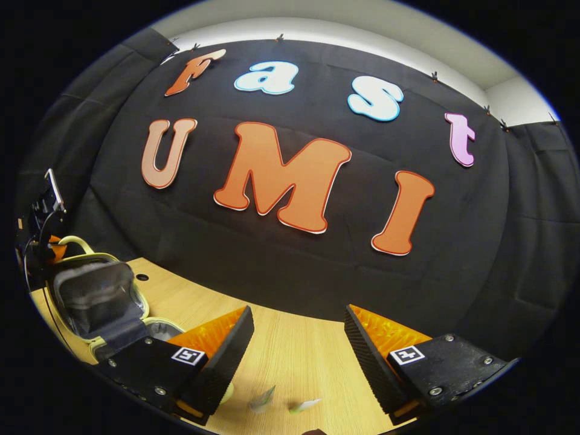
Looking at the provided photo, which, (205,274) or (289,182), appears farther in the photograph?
(205,274)

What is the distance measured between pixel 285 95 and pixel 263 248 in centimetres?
58.1

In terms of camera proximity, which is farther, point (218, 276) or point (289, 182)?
point (218, 276)

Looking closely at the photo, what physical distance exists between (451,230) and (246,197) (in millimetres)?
730

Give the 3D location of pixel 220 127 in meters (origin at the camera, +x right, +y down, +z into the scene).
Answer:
(-0.234, -0.341, 0.557)

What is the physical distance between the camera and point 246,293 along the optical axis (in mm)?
624

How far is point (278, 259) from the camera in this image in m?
0.588

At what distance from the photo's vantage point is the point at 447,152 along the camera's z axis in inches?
19.61

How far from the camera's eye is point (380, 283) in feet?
1.879

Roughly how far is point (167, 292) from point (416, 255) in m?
0.865

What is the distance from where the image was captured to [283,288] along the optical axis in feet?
1.984

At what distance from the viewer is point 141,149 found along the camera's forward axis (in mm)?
582

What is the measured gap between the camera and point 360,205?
0.546 metres

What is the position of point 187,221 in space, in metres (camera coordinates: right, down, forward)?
(-0.352, 0.013, 0.601)

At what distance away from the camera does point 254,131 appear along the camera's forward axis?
1.790 ft

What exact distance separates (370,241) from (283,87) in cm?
66.3

